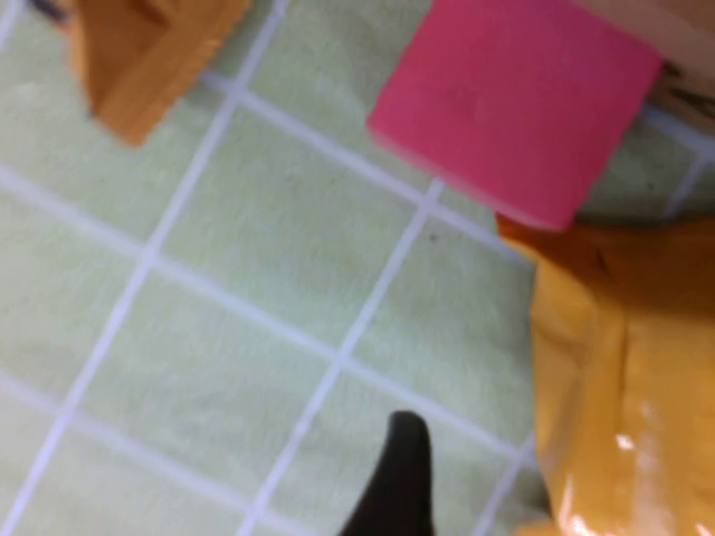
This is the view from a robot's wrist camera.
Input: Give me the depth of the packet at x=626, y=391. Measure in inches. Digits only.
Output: 5.1
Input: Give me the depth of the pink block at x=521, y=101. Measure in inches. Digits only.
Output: 4.5
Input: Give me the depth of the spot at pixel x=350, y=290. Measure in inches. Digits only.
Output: 6.3
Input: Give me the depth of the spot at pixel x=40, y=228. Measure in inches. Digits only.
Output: 6.1
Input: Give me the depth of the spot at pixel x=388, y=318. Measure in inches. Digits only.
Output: 6.3
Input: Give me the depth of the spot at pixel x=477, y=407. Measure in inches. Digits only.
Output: 6.5
